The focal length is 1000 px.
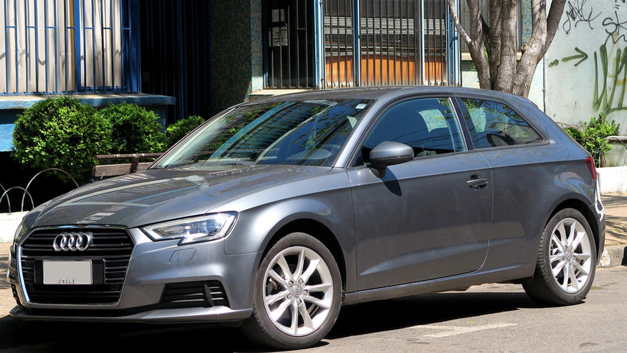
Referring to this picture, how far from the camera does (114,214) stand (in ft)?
18.8

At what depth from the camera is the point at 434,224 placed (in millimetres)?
6639

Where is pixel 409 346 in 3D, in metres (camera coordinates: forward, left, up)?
(6.15, -0.59, -1.04)

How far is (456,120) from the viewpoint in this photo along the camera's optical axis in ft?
23.4

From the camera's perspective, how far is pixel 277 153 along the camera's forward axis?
259 inches

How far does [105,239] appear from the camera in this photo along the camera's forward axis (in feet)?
18.7

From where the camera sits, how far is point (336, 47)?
52.8 feet

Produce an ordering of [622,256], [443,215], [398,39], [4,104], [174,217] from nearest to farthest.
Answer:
[174,217] → [443,215] → [622,256] → [4,104] → [398,39]

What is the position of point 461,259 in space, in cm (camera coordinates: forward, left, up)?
(682, -100, -56)

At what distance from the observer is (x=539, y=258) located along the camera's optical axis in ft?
24.2

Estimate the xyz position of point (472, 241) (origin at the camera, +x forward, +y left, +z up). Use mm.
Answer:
(6876, -1090, -441)

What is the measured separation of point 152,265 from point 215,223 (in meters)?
0.42

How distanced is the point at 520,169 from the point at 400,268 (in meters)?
1.37

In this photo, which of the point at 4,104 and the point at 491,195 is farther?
the point at 4,104

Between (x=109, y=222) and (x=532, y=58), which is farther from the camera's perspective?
(x=532, y=58)

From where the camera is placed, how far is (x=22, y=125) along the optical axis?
480 inches

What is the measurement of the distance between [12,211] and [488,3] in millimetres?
9058

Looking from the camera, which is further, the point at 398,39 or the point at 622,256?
the point at 398,39

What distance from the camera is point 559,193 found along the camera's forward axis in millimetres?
7448

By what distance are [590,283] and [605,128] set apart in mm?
10763

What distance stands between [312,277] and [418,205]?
3.09 feet

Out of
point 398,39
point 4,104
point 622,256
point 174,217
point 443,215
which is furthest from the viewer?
point 398,39

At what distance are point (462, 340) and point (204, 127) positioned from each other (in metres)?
2.56
